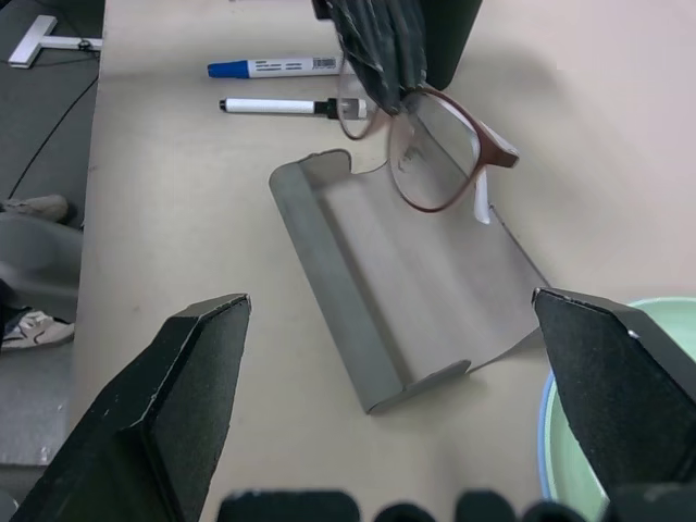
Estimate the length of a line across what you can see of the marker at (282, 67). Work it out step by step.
Real size ≈ 10.5 cm
Endpoints: (208, 70), (339, 65)
Apparent size = √((339 - 208)² + (70 - 65)²) = 131 px
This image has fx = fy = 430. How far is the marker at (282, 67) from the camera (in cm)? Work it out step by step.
Distance = focal length · real size / apparent size = 430 · 10.5 / 131 = 34.5 cm
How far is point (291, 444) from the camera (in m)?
0.207
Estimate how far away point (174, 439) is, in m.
0.065
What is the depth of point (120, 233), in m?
0.257
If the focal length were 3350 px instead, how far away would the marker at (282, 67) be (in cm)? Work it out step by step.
Distance = focal length · real size / apparent size = 3350 · 10.5 / 131 = 268.5 cm
